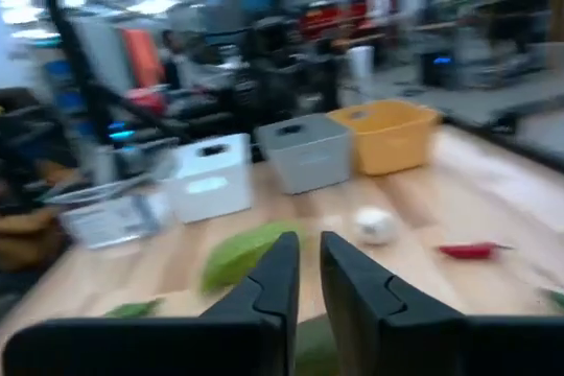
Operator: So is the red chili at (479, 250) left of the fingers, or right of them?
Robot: Pretty sure it's right.
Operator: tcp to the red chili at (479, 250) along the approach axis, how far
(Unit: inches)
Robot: 7.5 in.
